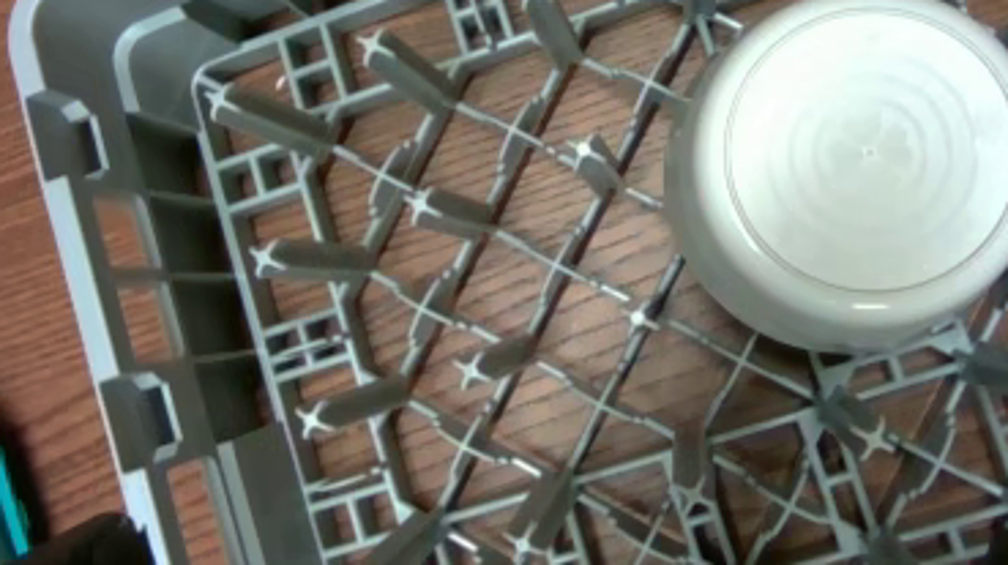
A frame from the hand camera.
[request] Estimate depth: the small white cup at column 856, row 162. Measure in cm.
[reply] 25.2 cm.
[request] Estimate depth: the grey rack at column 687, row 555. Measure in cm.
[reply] 33.4 cm.
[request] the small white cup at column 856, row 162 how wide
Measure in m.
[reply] 0.111 m.
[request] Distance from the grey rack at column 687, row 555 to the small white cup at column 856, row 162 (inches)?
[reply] 6.6 in.
